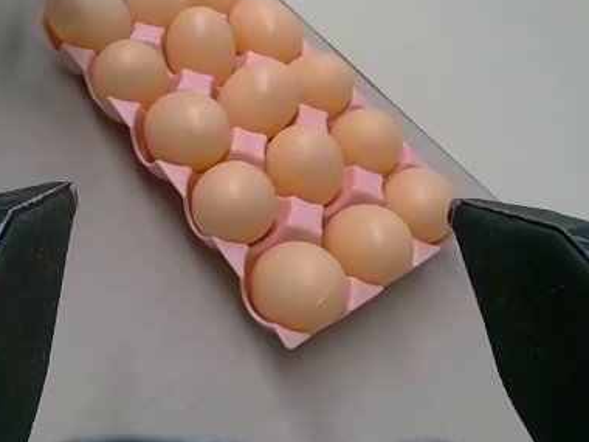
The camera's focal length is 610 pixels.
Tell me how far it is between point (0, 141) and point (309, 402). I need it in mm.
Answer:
Approximately 192 millimetres.
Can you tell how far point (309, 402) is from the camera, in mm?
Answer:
Looks like 267 millimetres.
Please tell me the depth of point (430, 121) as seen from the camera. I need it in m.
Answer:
About 0.418 metres from the camera.
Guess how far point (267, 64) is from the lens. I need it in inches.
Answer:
12.3 inches or so.
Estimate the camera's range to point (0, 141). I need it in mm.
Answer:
Looks like 289 millimetres.
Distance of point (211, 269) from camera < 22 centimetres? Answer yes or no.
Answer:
No.
